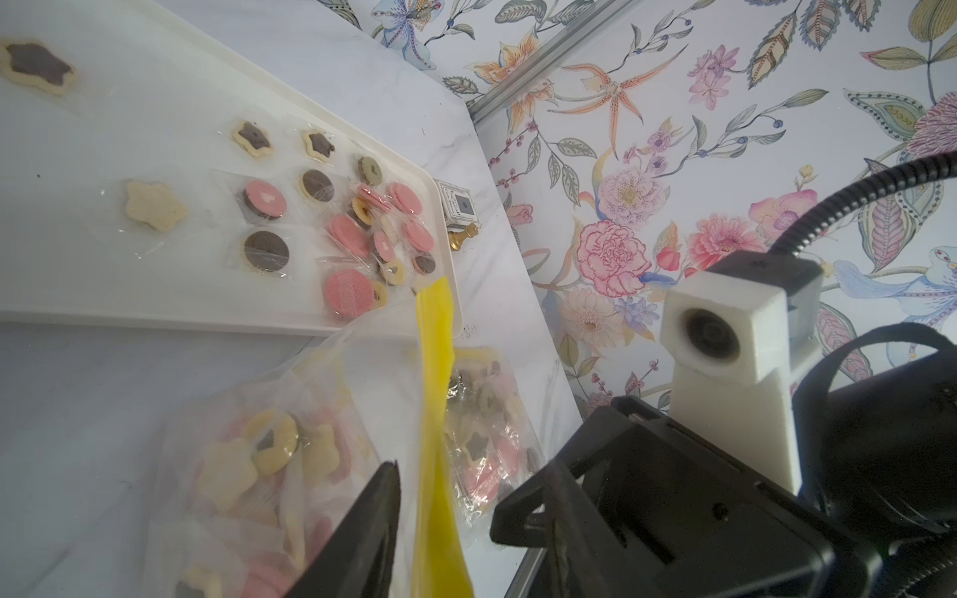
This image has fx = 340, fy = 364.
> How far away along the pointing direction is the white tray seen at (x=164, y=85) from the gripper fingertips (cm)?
21.8
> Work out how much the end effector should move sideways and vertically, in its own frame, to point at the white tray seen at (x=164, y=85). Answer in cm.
22.5 to the left / 10.3 up
